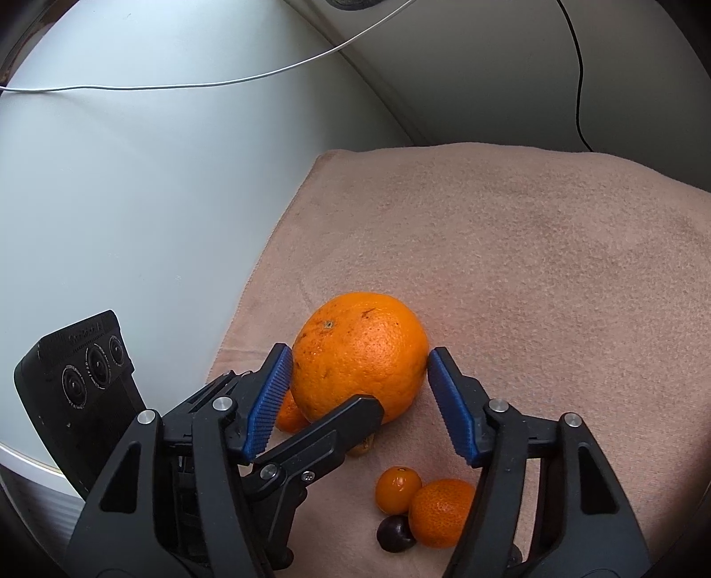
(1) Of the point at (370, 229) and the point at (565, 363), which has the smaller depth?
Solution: the point at (565, 363)
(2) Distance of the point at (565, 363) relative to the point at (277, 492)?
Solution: 12.1 cm
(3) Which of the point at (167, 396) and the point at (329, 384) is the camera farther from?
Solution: the point at (167, 396)
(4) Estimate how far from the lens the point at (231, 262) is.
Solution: 24.5 cm
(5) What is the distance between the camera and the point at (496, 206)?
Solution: 13.7 cm
